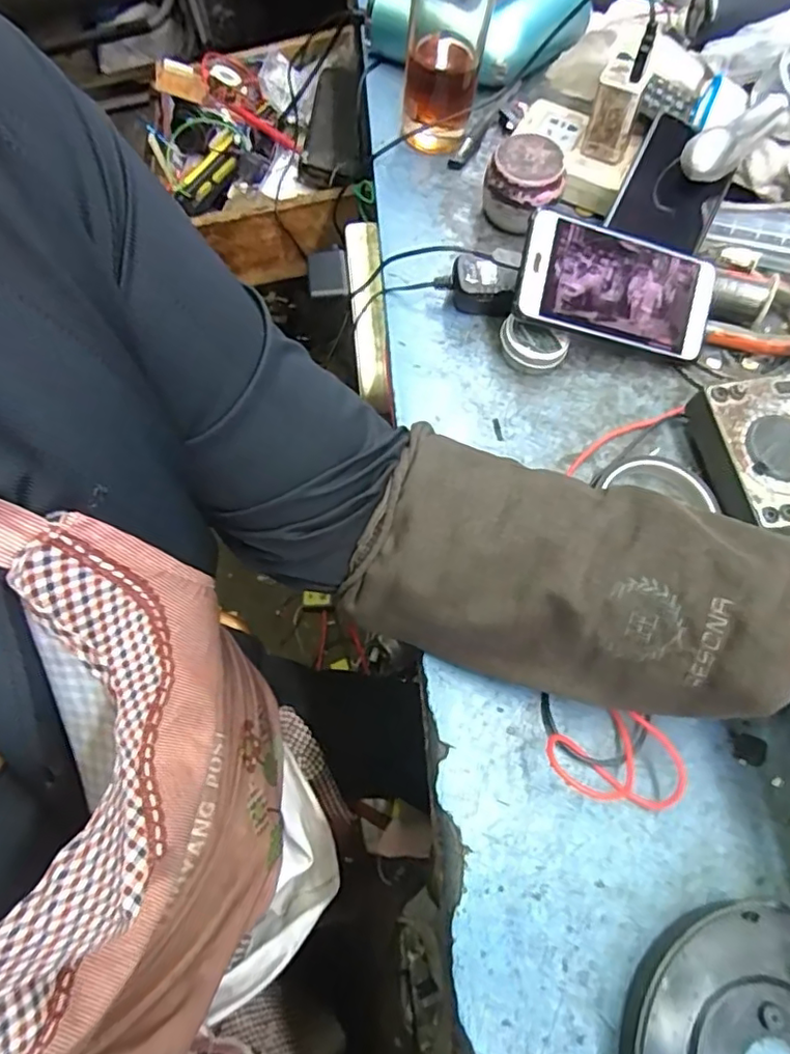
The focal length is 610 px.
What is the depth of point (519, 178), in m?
0.467
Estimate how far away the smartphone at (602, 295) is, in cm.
44.4
